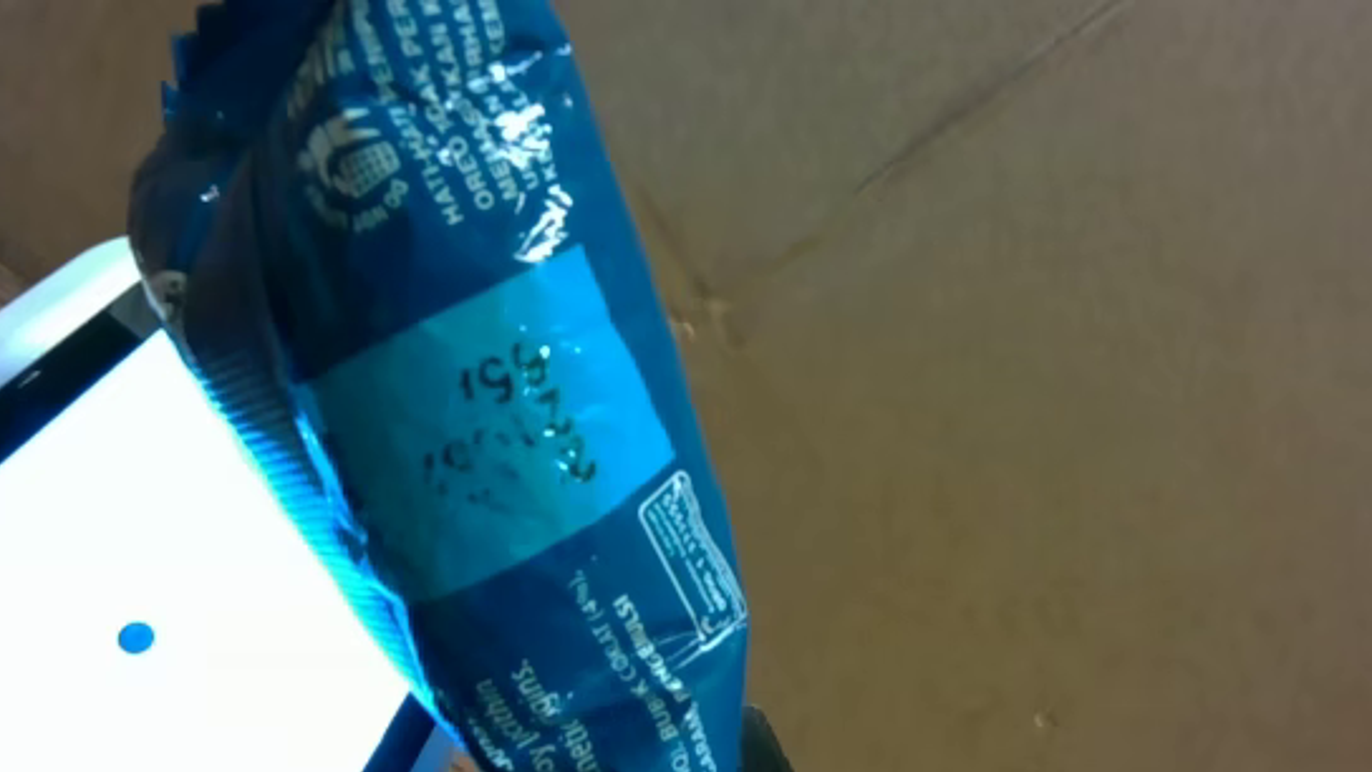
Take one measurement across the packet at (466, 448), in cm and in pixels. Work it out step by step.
True size ≈ 3.6 cm
Opposite edges: (286, 511), (679, 375)
Size in the image = √((679 - 286)² + (511 - 375)²) = 416 px
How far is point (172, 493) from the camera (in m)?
0.111
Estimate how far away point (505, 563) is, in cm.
6.4
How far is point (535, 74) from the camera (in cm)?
6.1
